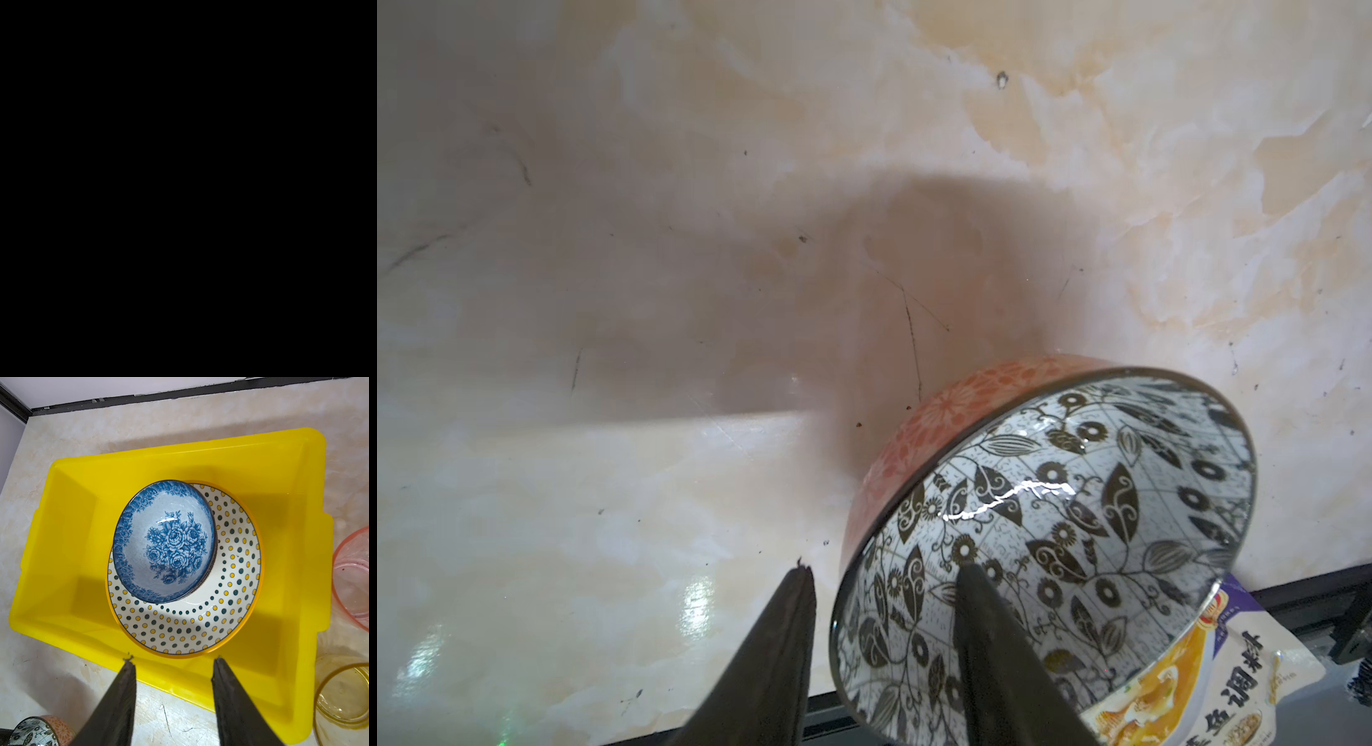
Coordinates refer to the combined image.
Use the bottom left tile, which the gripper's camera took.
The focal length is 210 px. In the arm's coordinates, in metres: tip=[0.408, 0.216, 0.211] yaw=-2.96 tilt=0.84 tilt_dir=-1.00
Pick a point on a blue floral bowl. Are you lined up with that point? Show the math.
Blue floral bowl: pixel (164, 540)
Going straight down, the gripper lands at: (220, 642)
Error right in the picture ~ -0.060 m
Error up in the picture ~ 0.110 m
Picture right, in the arm's axes = (cos(yaw), sin(yaw)) = (cos(-2.96), sin(-2.96)) = (-0.984, -0.181)
Picture up, in the arm's axes = (-sin(yaw), cos(yaw)) = (0.181, -0.984)
Move = error right * picture right + error up * picture up = -0.060 * (-0.984, -0.181) + 0.110 * (0.181, -0.984) = (0.079, -0.097) m
Goal = tip + move = (0.408, 0.216) + (0.079, -0.097) = (0.487, 0.119) m
Distance to move = sqrt(0.079**2 + (-0.097)**2) = 0.125 m
Lined up (within 0.02 m)? 0.125 >= 0.02, so no
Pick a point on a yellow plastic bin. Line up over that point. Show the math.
Yellow plastic bin: pixel (65, 537)
Going straight down, the gripper lands at: (220, 642)
Error right in the picture ~ -0.251 m
Error up in the picture ~ 0.146 m
Picture right, in the arm's axes = (cos(yaw), sin(yaw)) = (cos(-2.96), sin(-2.96)) = (-0.984, -0.181)
Picture up, in the arm's axes = (-sin(yaw), cos(yaw)) = (0.181, -0.984)
Move = error right * picture right + error up * picture up = -0.251 * (-0.984, -0.181) + 0.146 * (0.181, -0.984) = (0.273, -0.098) m
Goal = tip + move = (0.408, 0.216) + (0.273, -0.098) = (0.681, 0.118) m
Distance to move = sqrt(0.273**2 + (-0.098)**2) = 0.290 m
Already lined up (within 0.02 m)? 0.290 >= 0.02, so no
